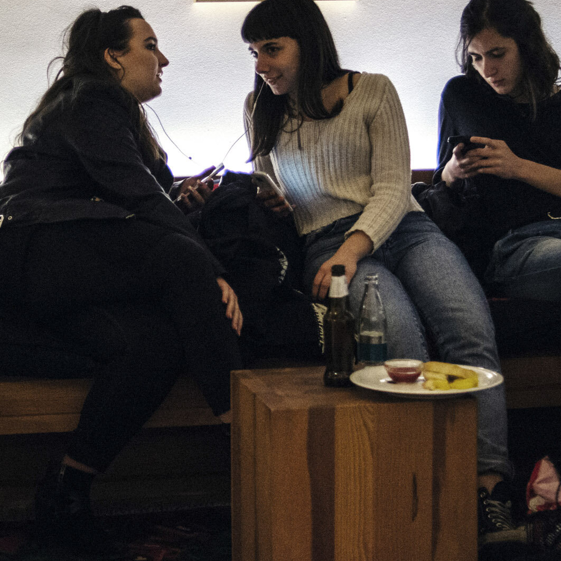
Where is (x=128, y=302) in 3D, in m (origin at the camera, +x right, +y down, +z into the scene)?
(-0.33, 0.05, 2.55)

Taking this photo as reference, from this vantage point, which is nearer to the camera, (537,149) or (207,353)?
(207,353)

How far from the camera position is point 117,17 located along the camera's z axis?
2819mm

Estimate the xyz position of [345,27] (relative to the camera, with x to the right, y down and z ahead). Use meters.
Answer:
(0.20, -0.76, 3.44)

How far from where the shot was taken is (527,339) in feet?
8.92

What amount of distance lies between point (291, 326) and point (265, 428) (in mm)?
625

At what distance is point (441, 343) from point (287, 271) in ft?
1.33

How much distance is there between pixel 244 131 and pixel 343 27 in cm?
52

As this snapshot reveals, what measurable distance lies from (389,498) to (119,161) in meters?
1.00

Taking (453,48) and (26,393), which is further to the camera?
(453,48)

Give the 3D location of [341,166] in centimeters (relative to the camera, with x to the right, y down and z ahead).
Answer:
(15, -28, 283)

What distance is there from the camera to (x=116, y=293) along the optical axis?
252cm

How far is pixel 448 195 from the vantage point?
3005 mm

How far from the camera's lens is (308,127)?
2.86 metres

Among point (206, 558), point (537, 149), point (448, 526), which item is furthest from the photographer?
point (537, 149)

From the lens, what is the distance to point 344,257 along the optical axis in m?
2.63

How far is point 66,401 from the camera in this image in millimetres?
2522

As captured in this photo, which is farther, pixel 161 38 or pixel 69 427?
pixel 161 38

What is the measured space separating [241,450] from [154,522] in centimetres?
53

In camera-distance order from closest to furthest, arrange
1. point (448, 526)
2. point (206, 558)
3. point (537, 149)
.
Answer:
1. point (448, 526)
2. point (206, 558)
3. point (537, 149)

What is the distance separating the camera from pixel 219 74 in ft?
11.2

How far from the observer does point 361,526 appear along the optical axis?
2030mm

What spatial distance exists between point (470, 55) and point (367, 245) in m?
0.72
